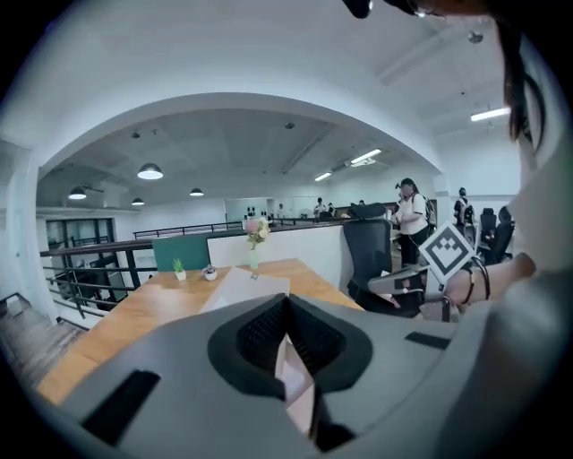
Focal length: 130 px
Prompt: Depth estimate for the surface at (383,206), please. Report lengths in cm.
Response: Somewhere near 106.8 centimetres.

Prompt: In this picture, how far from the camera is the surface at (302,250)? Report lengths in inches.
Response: Roughly 39.5 inches.

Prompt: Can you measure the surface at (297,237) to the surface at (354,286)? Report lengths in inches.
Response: My estimate is 24.0 inches.

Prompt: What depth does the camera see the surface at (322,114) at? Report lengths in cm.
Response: Somewhere near 113.7 centimetres.

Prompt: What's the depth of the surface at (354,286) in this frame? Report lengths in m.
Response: It's 0.953 metres away.

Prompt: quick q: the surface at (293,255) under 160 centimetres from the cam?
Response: yep

